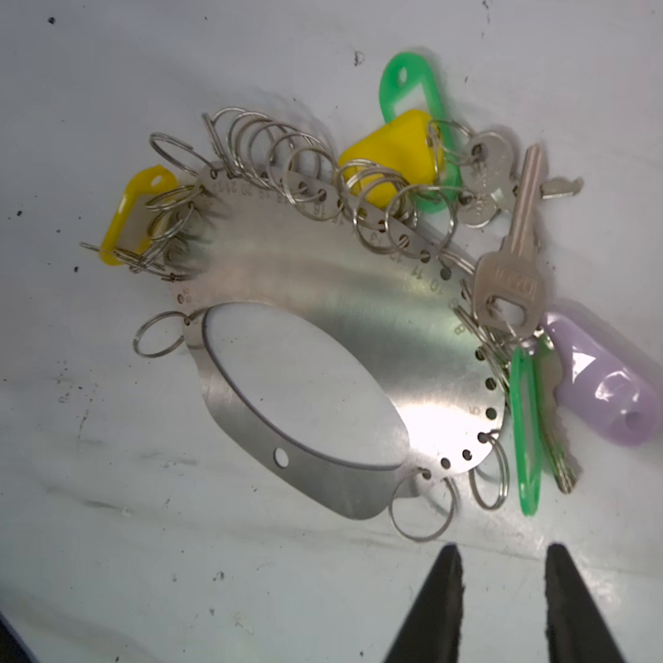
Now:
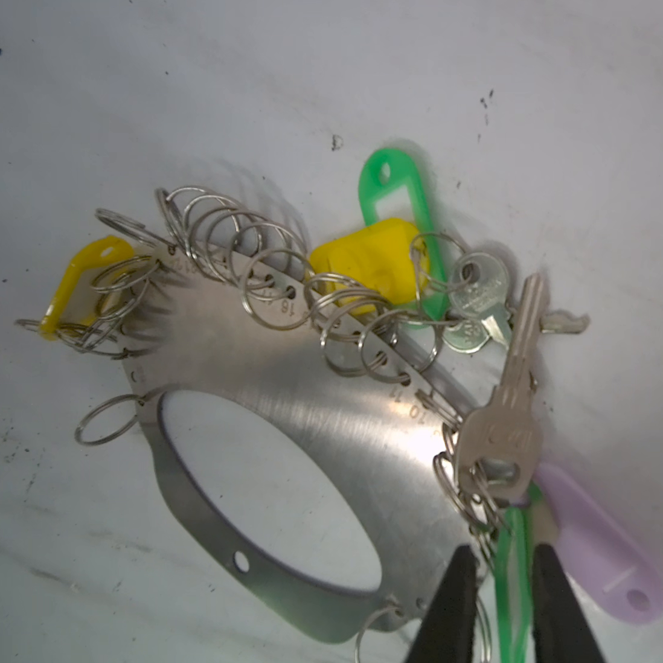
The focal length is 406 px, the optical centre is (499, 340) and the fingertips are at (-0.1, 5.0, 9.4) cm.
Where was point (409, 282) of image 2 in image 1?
[425, 165]
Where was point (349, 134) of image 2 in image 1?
[369, 49]
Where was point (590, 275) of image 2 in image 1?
[582, 143]
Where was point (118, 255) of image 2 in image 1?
[165, 185]
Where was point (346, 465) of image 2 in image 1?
[374, 346]
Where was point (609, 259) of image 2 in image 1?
[597, 126]
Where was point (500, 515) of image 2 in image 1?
[512, 352]
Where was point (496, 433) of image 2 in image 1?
[506, 277]
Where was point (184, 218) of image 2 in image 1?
[227, 137]
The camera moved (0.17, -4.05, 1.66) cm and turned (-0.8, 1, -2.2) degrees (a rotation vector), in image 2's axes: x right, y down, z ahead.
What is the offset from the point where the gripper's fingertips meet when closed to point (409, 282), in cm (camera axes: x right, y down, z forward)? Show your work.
Same point in image 1: (425, 165)
Lens distortion: small, but non-square pixels can throw off triangulation
Depth by eye ≈ 11.4 cm
Right of the camera = (x − centre x) × depth / focal length = (409 − 499) × 11.4 / 406 = -2.5 cm
Down from the camera = (y − centre y) × depth / focal length = (282 − 340) × 11.4 / 406 = -1.6 cm
From the fingertips = (right, down, depth) − fingertips = (-2.5, -1.6, 11.4) − (-0.1, 5.0, 9.4) = (-2.4, -6.6, 2.0) cm
Between the fingers? no
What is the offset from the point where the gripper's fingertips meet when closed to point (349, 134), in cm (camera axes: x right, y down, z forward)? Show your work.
Same point in image 1: (369, 49)
Lens distortion: small, but non-square pixels can throw off triangulation
Depth by eye ≈ 12.2 cm
Right of the camera ≈ -4.5 cm
Down from the camera ≈ -5.8 cm
From the fingertips = (right, down, depth) − fingertips = (-4.5, -5.8, 12.2) − (-0.1, 5.0, 9.4) = (-4.4, -10.8, 2.8) cm
Between the fingers? no
